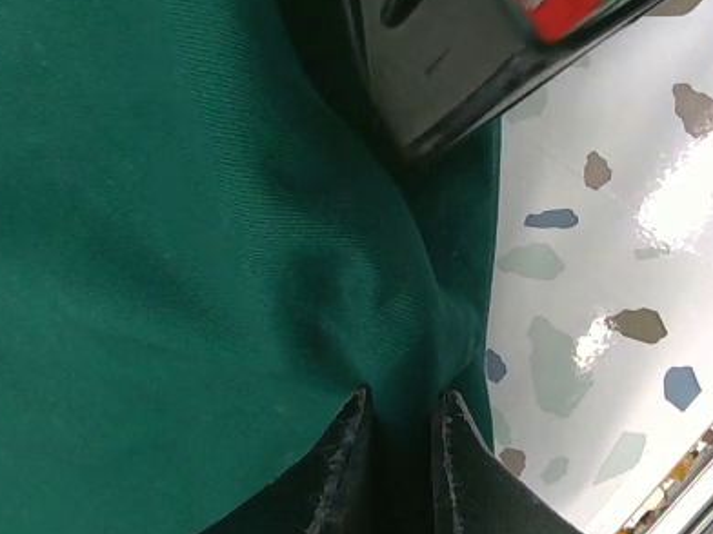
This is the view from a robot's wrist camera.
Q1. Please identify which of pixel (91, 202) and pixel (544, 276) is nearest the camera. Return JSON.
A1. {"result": "pixel (91, 202)"}

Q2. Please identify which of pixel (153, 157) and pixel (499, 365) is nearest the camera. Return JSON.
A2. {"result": "pixel (153, 157)"}

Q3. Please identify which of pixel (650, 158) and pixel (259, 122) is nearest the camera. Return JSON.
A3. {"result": "pixel (259, 122)"}

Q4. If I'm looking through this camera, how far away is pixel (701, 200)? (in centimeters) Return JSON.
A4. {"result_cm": 20.2}

